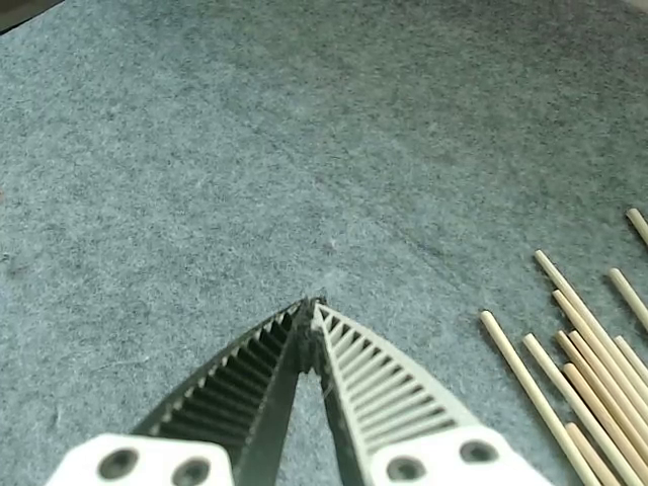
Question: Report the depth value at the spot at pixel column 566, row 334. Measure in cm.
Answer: about 22.9 centimeters

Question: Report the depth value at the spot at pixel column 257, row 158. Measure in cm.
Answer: about 28.3 centimeters

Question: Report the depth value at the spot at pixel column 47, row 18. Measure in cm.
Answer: about 34.6 centimeters

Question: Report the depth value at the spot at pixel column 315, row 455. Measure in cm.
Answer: about 20.1 centimeters

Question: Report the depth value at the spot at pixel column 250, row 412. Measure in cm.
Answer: about 9.2 centimeters

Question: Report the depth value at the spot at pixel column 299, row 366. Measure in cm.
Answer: about 12.4 centimeters

